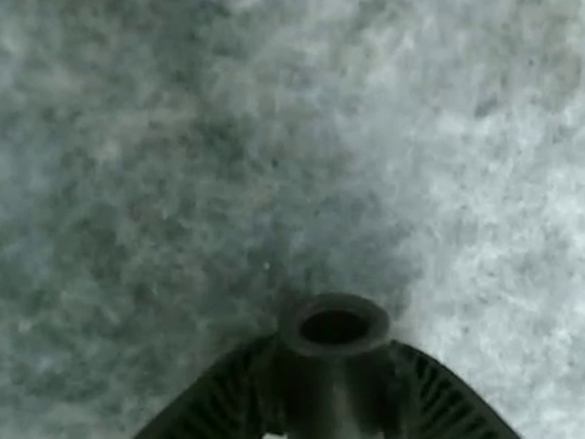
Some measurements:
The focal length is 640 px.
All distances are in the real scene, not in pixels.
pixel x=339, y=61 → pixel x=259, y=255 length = 1.8 in
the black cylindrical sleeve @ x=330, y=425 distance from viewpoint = 4.1 in
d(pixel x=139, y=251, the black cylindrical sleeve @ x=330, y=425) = 2.1 in
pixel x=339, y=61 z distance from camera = 5.4 in
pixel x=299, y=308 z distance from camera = 4.5 in
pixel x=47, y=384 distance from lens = 5.2 in
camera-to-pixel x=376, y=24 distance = 5.4 in
